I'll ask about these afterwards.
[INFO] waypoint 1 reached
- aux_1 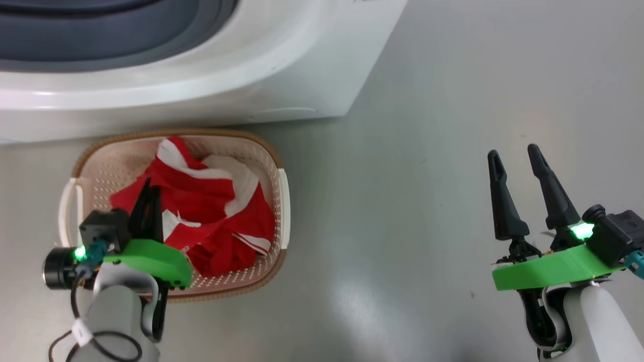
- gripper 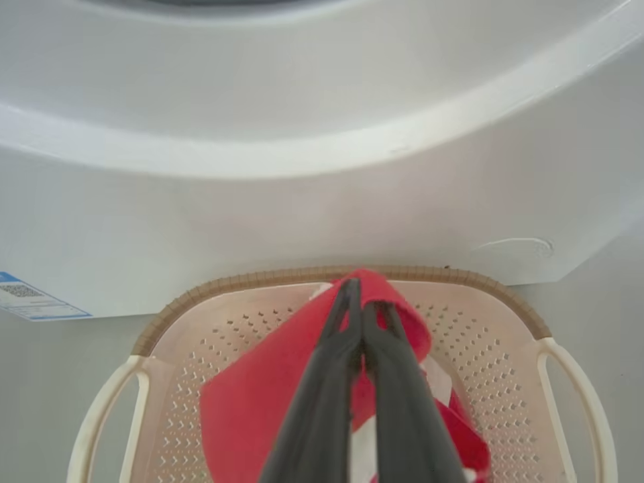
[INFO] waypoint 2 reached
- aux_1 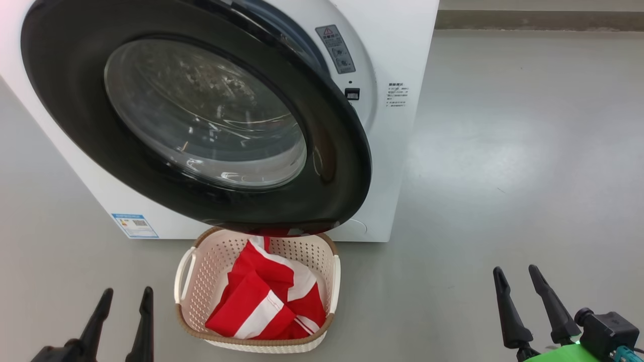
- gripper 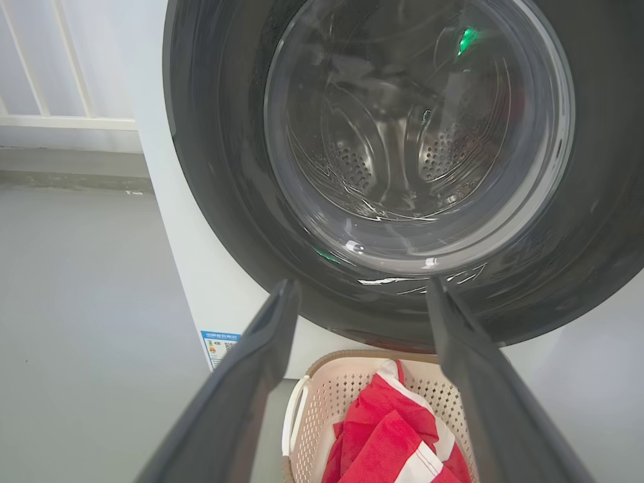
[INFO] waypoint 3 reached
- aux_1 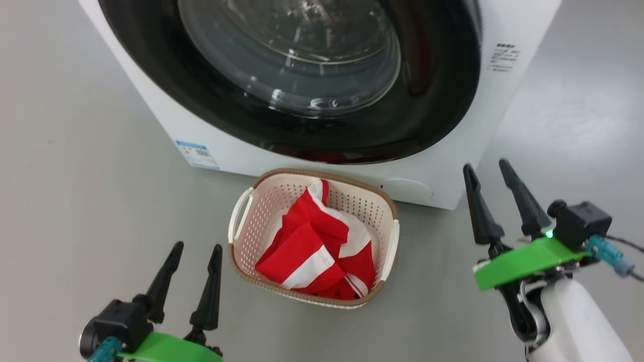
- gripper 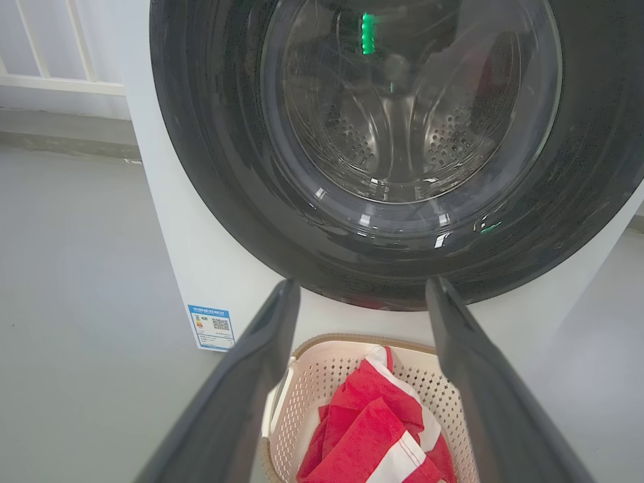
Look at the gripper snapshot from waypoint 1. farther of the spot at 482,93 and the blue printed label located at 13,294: blue printed label located at 13,294
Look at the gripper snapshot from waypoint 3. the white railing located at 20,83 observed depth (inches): 54.5
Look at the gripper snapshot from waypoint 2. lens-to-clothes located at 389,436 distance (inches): 16.2
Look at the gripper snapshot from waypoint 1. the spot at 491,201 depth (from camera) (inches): 9.9
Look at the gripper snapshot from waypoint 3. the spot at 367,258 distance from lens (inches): 16.2
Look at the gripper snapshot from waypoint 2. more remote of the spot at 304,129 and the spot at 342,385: spot at 342,385
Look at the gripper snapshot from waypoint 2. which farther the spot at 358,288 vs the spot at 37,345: spot at 37,345
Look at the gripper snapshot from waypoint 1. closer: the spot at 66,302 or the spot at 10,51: spot at 10,51
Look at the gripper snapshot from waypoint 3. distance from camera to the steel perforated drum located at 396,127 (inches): 15.4
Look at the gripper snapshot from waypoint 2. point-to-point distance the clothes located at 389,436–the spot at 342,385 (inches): 5.7
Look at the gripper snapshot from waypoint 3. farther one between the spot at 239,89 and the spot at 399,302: spot at 399,302
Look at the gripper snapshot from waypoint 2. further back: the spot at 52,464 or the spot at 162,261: spot at 162,261
